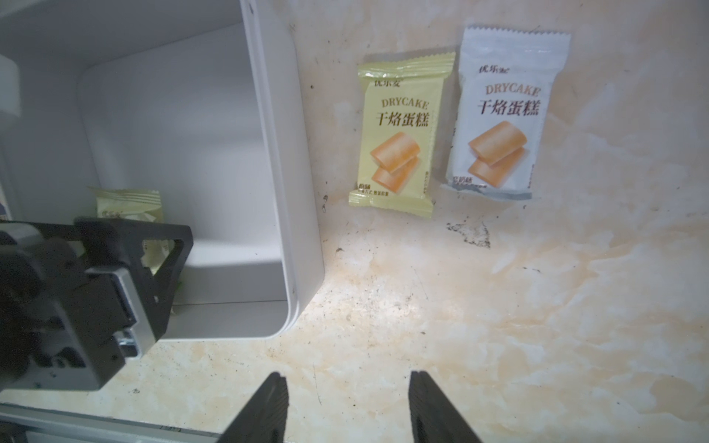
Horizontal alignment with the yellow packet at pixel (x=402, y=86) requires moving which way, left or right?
Right
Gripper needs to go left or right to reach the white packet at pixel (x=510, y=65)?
Right
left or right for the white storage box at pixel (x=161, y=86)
Left
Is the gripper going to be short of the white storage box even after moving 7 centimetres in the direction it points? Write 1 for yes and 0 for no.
1
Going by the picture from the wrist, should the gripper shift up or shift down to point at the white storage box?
Up
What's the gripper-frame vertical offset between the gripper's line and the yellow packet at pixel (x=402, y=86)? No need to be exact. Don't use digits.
Up nine centimetres
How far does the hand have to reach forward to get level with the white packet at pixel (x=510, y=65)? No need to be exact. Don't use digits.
Ten centimetres
